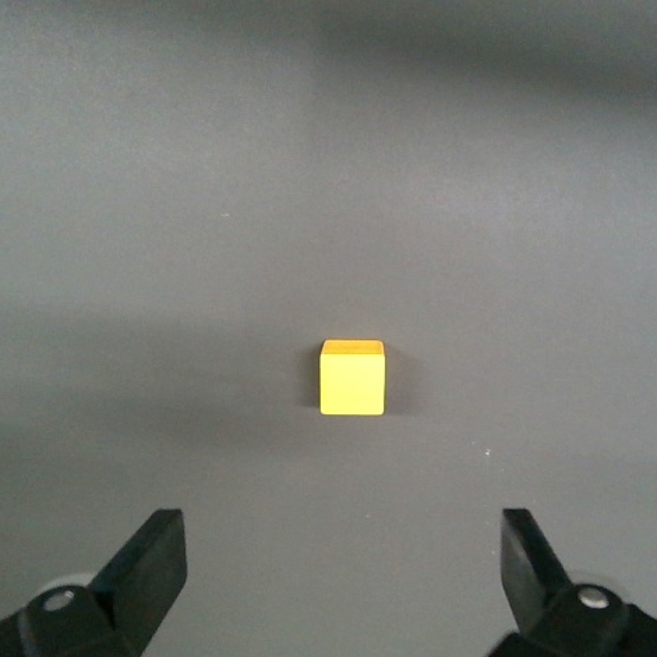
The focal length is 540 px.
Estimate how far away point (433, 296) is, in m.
0.459
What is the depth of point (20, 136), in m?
0.423
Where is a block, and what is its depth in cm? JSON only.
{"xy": [353, 363], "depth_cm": 41.8}
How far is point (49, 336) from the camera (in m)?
0.460
